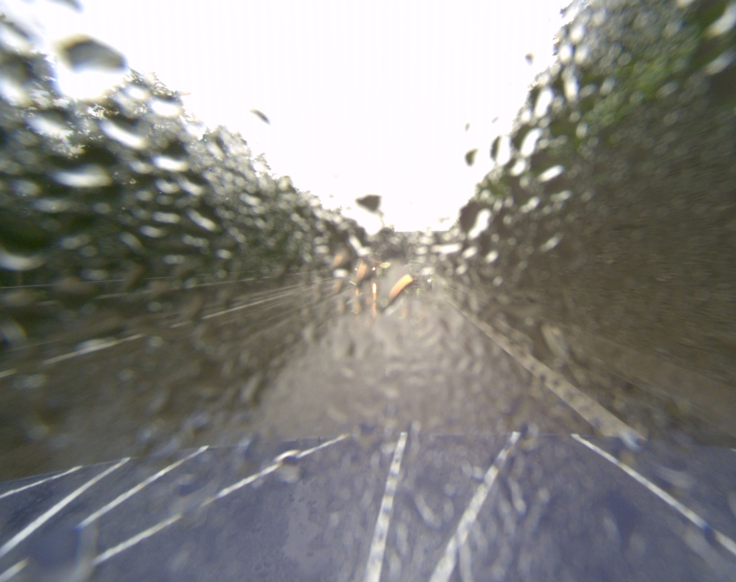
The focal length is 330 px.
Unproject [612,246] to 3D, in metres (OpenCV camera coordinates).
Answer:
(4.37, -0.79, 5.42)

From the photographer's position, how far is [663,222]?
170 inches

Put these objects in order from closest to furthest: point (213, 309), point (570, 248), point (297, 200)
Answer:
point (570, 248) < point (213, 309) < point (297, 200)

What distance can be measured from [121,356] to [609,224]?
9742 mm

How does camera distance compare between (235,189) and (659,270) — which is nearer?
(659,270)

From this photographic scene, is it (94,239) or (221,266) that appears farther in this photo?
(221,266)

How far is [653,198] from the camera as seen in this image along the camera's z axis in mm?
4635

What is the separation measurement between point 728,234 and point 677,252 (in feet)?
2.35

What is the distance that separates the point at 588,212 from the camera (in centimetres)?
650

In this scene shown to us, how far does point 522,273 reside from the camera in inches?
378

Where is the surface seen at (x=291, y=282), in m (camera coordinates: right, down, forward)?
(-4.99, -0.69, 23.31)

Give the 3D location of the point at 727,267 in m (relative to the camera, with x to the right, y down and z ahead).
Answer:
(4.02, -0.26, 3.27)

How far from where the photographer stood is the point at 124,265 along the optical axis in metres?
26.4

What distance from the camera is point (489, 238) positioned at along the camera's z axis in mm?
15006

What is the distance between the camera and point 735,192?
3.26m

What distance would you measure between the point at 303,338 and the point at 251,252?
31238 mm

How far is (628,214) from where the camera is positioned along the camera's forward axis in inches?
202

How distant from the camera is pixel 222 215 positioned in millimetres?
34544

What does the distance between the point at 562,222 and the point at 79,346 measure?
11.3 meters

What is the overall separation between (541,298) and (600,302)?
2.44m

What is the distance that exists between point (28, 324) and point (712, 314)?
11764 millimetres

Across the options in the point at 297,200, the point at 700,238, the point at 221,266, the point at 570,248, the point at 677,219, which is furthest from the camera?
the point at 297,200
